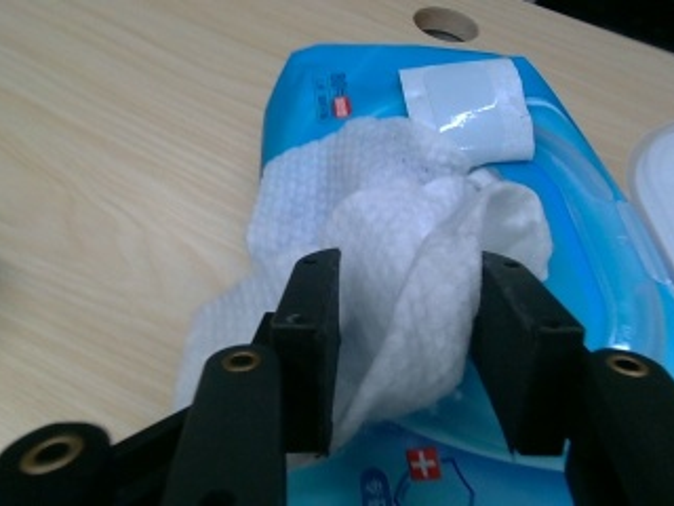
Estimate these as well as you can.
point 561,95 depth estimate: 29.2 cm
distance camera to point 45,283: 18.3 cm
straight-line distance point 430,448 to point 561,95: 26.9 cm
